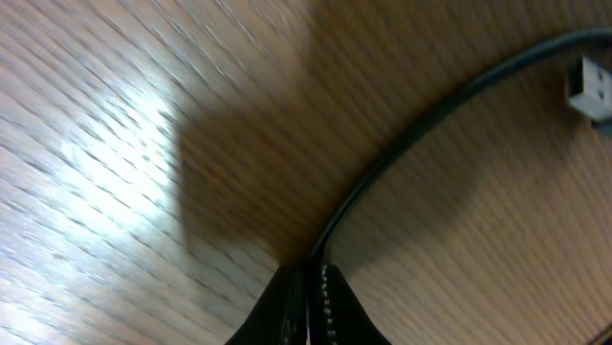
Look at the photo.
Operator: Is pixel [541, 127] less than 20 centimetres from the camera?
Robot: yep
